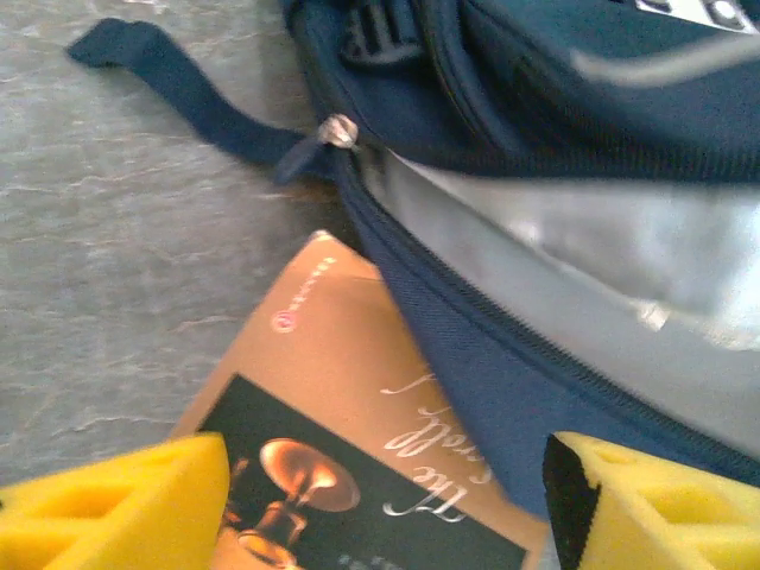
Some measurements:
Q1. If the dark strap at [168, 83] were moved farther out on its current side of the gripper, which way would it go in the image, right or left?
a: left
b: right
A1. a: left

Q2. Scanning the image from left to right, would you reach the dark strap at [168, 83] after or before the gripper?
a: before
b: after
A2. a: before

